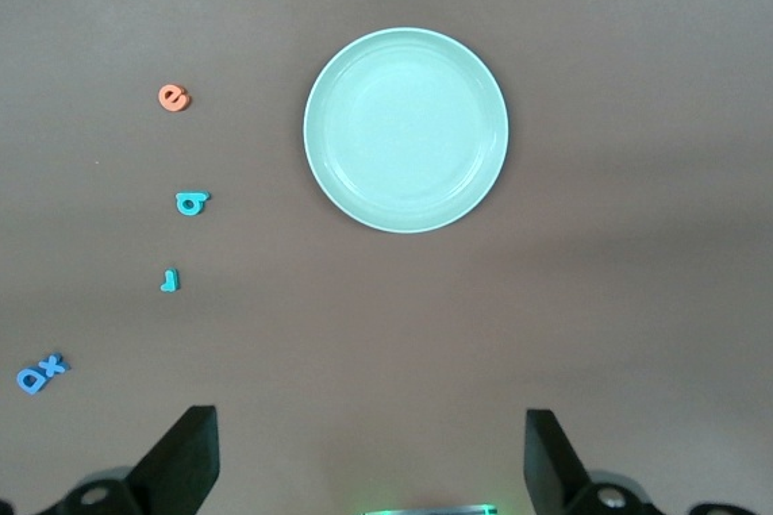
the blue plate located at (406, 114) offset from fingertips along pointing direction:
37.8 centimetres
claw alignment to the blue plate:
0.9 centimetres to the right, 13.3 centimetres up
